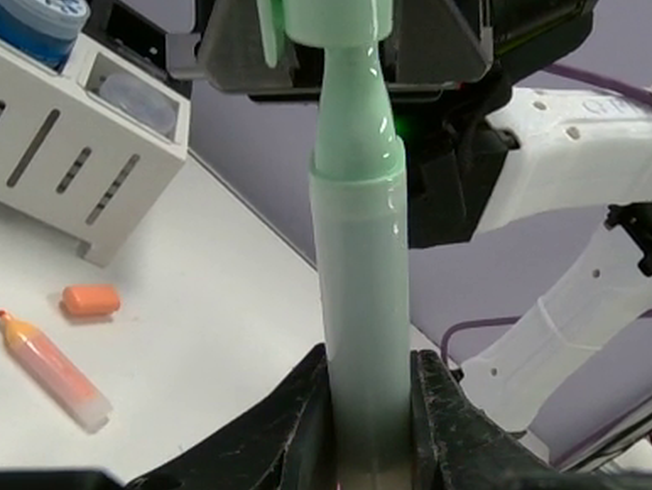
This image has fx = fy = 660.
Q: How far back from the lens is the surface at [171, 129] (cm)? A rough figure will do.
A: 56
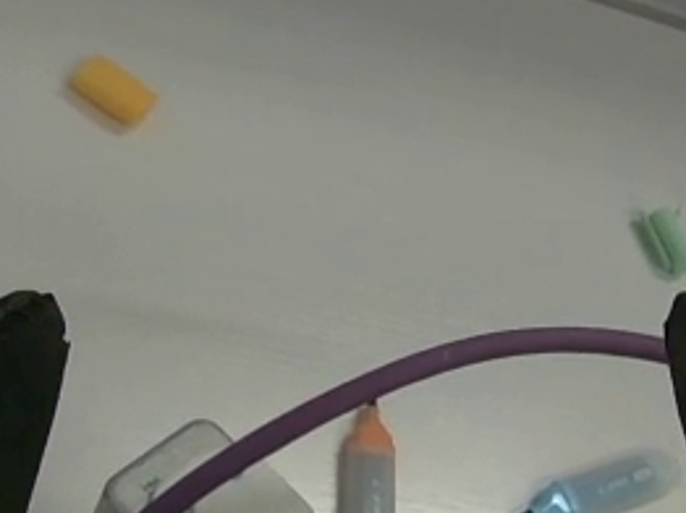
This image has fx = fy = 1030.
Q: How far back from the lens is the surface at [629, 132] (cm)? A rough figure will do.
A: 69
